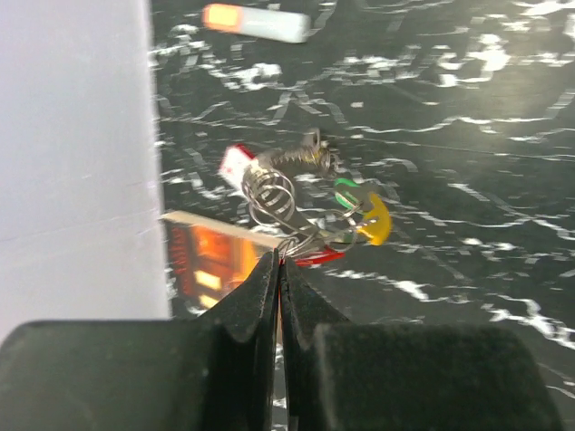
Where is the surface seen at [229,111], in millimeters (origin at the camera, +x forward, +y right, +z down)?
(391, -64, -114)

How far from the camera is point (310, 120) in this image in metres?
0.34

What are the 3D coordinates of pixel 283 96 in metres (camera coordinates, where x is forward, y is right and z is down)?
(0.347, -0.004, -0.116)

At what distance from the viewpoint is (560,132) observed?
232 mm

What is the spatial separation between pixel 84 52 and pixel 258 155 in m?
0.23

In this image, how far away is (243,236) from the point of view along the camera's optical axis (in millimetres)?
397

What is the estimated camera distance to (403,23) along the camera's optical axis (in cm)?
27.1

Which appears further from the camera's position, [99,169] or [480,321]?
[99,169]

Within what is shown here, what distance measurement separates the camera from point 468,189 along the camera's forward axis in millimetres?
272

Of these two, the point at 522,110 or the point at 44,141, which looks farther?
the point at 44,141

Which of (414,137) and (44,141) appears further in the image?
(44,141)

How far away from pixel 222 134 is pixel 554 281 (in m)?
0.34

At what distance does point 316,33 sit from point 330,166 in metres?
0.12

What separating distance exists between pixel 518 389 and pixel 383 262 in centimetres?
30.6

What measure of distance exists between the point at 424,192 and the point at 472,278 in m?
0.08

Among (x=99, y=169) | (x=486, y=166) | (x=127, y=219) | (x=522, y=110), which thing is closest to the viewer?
(x=522, y=110)

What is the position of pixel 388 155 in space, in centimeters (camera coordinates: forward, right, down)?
(30.1, 8.5, -5.1)

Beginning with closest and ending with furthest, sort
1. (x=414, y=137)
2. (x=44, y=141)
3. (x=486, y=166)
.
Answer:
(x=486, y=166)
(x=414, y=137)
(x=44, y=141)

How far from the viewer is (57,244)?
1.349 feet

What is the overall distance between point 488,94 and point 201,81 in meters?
0.29

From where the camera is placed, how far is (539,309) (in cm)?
26.3

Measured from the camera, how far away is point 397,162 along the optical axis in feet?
0.98

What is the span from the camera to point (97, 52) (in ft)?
1.32
